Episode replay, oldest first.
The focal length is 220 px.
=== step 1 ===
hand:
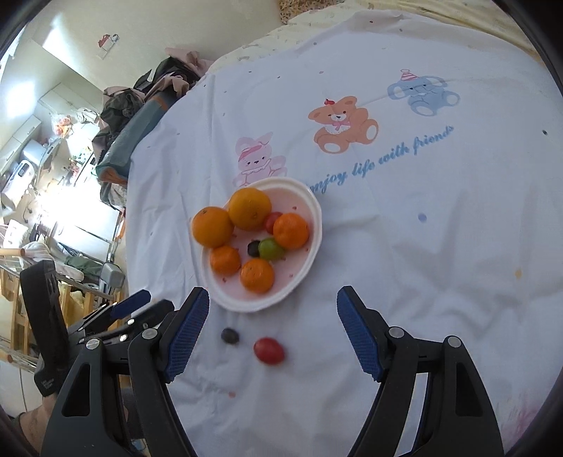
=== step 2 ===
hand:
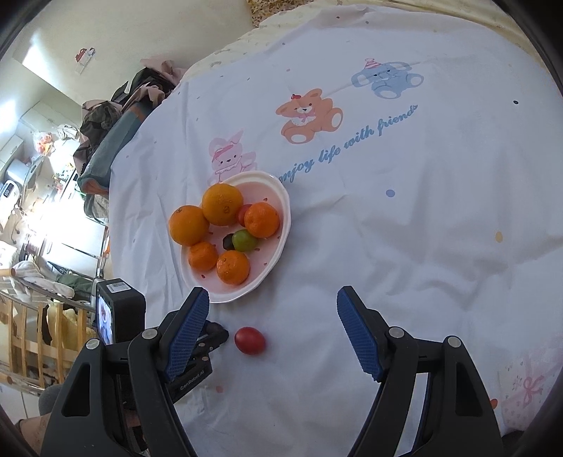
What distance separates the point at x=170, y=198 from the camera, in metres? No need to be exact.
0.43 metres.
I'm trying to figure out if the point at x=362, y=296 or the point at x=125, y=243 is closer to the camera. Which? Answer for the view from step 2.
The point at x=362, y=296.
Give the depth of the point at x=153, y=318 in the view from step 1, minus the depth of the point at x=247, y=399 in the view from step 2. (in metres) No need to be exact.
-0.03 metres.
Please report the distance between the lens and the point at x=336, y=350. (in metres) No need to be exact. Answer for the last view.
0.18 metres.
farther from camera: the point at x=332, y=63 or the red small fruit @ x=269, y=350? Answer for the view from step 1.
The point at x=332, y=63.
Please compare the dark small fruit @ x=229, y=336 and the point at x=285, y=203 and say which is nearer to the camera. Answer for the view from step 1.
The dark small fruit @ x=229, y=336.
